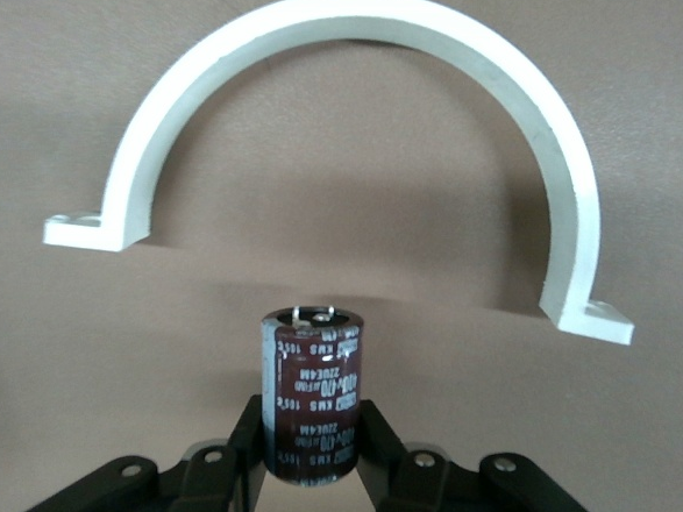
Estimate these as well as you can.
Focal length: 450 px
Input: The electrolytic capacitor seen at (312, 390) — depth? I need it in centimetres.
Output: About 12.2 cm.
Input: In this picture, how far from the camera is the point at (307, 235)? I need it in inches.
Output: About 6.7 in.
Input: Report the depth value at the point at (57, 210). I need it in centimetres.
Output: About 16.7 cm.
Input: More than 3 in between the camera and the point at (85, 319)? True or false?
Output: True.
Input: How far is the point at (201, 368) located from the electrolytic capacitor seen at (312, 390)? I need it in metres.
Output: About 0.077 m.
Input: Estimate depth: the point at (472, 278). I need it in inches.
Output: About 6.8 in.
